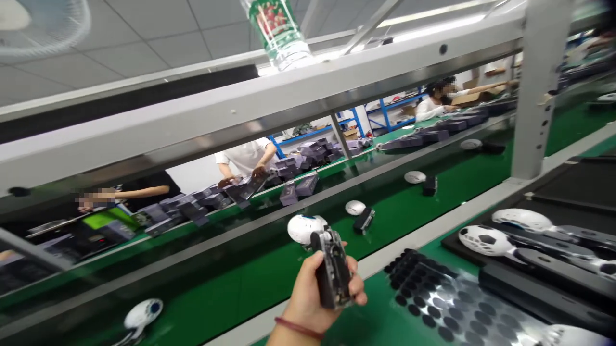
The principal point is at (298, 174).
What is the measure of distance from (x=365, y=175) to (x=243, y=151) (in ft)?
3.010

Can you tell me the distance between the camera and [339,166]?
128.8 centimetres

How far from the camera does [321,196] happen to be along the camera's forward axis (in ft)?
2.612

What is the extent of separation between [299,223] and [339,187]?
59.9cm

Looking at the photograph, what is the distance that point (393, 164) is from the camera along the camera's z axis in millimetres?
855

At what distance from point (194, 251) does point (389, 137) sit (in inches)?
71.97

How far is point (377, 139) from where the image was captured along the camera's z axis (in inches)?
58.33

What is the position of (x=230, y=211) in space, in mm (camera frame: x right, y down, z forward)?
(-450, 330, 1006)

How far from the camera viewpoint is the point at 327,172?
115.0 centimetres

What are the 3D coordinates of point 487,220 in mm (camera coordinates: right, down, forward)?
(410, 133, 327)

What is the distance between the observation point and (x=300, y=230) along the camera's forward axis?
253mm

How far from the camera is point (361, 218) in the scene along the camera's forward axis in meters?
0.451

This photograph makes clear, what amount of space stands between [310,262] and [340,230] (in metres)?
0.303

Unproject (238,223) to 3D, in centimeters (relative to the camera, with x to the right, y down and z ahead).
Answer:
(-42.9, 47.0, 108.5)

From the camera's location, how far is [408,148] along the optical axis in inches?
42.71

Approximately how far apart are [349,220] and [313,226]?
27.7 centimetres

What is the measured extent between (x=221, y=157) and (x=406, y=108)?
15.936 feet

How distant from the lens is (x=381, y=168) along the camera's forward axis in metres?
0.848
